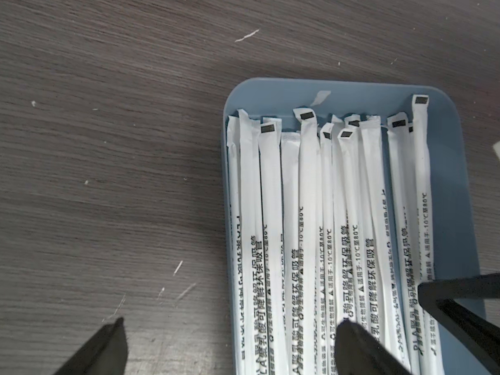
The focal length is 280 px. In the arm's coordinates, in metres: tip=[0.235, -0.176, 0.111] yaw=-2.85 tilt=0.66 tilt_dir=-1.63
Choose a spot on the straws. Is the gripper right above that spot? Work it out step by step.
Straws: pixel (306, 204)
Spot straight below the gripper: (185, 285)
Error right in the picture ≈ 0.087 m
Error up in the picture ≈ 0.053 m
Picture right, in the arm's axes = (cos(yaw), sin(yaw)) = (cos(-2.85), sin(-2.85)) = (-0.958, -0.287)
Picture up, in the arm's axes = (-sin(yaw), cos(yaw)) = (0.287, -0.958)
Move = error right · picture right + error up · picture up = 0.087 · (-0.958, -0.287) + 0.053 · (0.287, -0.958) = (-0.068, -0.076) m
Target = tip + move = (0.235, -0.176) + (-0.068, -0.076) = (0.167, -0.252) m
Distance to move = √((-0.068)² + (-0.076)²) = 0.102 m
Lined up (within 0.02 m)? 0.102 ≥ 0.02, so no
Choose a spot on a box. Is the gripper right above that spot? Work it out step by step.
Box: pixel (452, 169)
Spot straight below the gripper: (185, 285)
Error right in the picture ≈ 0.202 m
Error up in the picture ≈ 0.079 m
Picture right, in the arm's axes = (cos(yaw), sin(yaw)) = (cos(-2.85), sin(-2.85)) = (-0.958, -0.287)
Picture up, in the arm's axes = (-sin(yaw), cos(yaw)) = (0.287, -0.958)
Move = error right · picture right + error up · picture up = 0.202 · (-0.958, -0.287) + 0.079 · (0.287, -0.958) = (-0.171, -0.134) m
Target = tip + move = (0.235, -0.176) + (-0.171, -0.134) = (0.064, -0.310) m
Distance to move = √((-0.171)² + (-0.134)²) = 0.217 m
Lined up (within 0.02 m)? 0.217 ≥ 0.02, so no
